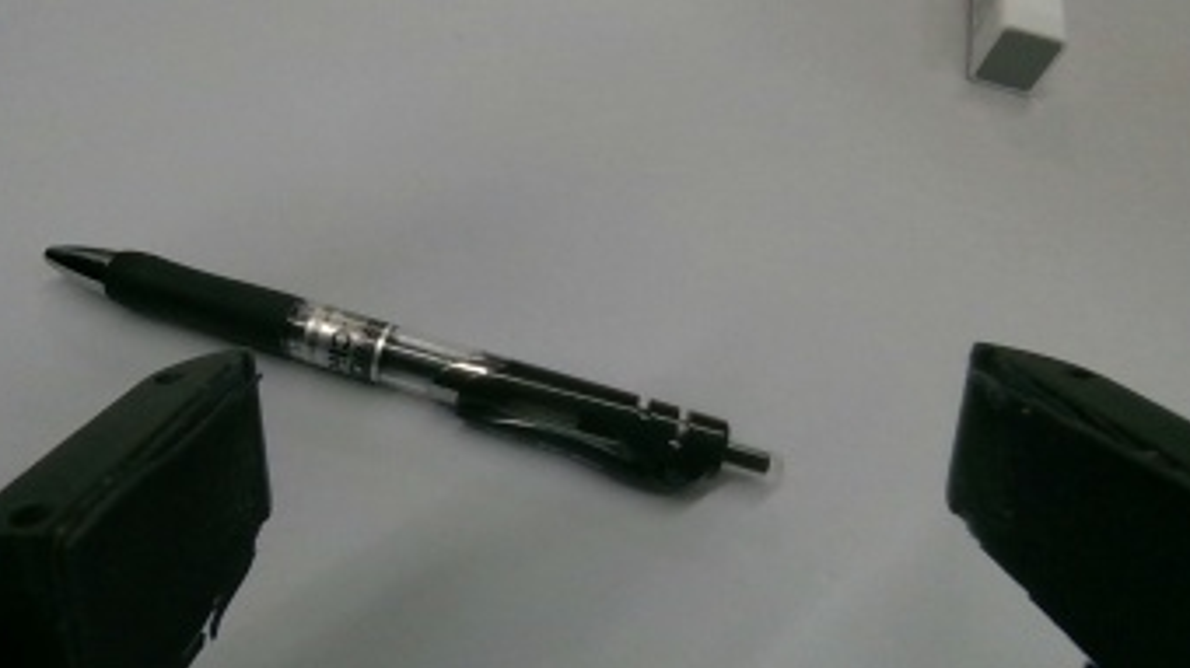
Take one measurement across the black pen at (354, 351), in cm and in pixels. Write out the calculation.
Physical span ≈ 13.9 cm
Edge pixels: (46, 257), (721, 464)
Apparent span = sqrt((721 - 46)^2 + (464 - 257)^2) = 706 px
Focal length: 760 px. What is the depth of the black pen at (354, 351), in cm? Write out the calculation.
Depth = focal length * physical span / apparent span = 760 * 13.9 / 706 = 15.0 cm
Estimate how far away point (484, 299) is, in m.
0.164
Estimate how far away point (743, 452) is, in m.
0.142
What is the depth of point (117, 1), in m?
0.214
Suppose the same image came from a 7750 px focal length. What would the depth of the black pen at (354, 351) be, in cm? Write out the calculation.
Depth = focal length * physical span / apparent span = 7750 * 13.9 / 706 = 152.6 cm
